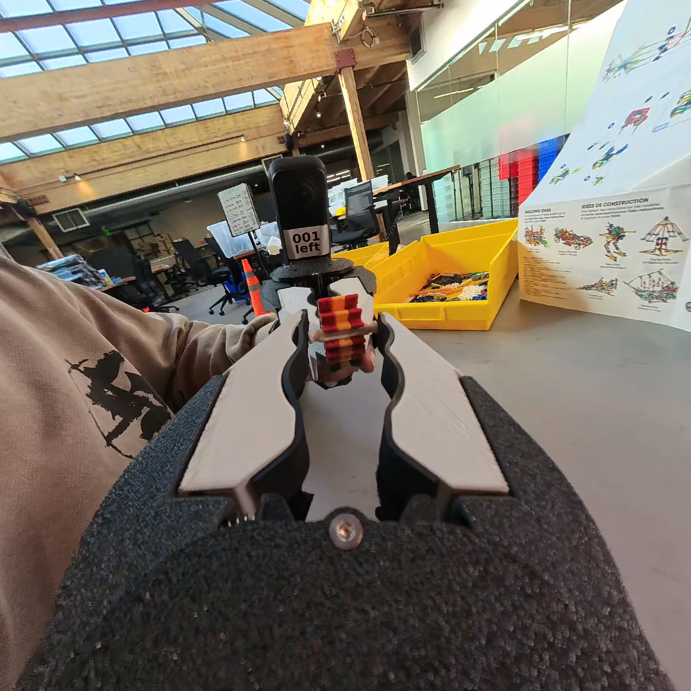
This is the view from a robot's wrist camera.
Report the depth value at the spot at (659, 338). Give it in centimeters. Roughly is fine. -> 31cm
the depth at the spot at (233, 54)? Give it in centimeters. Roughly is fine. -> 413cm
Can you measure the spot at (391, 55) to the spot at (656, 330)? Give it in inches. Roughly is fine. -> 254in
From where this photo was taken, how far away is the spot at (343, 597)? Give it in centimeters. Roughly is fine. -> 4cm
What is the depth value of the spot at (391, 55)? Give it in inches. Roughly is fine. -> 186in
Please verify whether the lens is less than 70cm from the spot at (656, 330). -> Yes
